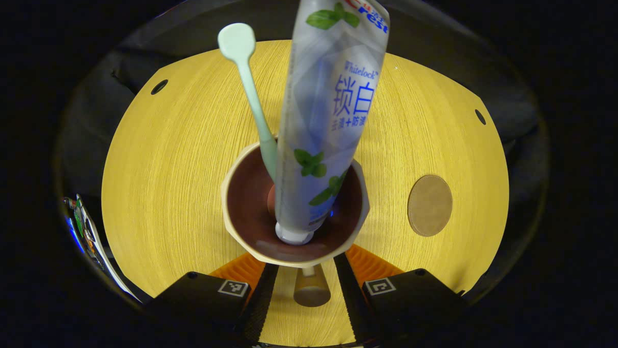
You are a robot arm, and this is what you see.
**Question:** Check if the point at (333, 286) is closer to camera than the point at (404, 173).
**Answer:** yep

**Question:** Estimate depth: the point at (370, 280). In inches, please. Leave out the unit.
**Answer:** 2.4

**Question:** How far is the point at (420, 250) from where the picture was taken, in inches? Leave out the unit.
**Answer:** 9.1

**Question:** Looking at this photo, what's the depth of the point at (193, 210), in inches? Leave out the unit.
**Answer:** 9.4

